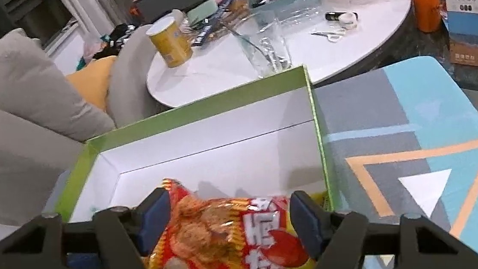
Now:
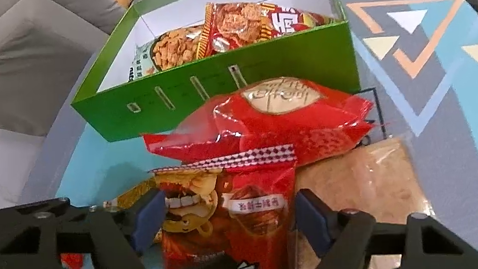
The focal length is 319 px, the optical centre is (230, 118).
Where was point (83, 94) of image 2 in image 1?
out of view
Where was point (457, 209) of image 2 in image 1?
out of view
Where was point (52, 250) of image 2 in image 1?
on the gripper
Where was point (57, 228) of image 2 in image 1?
on the gripper
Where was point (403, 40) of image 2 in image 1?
hidden
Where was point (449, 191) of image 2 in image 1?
out of view
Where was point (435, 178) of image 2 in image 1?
out of view
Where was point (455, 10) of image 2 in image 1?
out of view
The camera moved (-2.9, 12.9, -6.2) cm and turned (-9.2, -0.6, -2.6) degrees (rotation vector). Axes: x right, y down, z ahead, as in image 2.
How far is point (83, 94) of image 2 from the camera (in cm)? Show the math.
Match in image 1: out of view, so can't triangulate
Depth ≈ 32.3 cm
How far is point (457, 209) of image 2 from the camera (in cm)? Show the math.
Match in image 1: out of view, so can't triangulate
Depth ≈ 15.4 cm
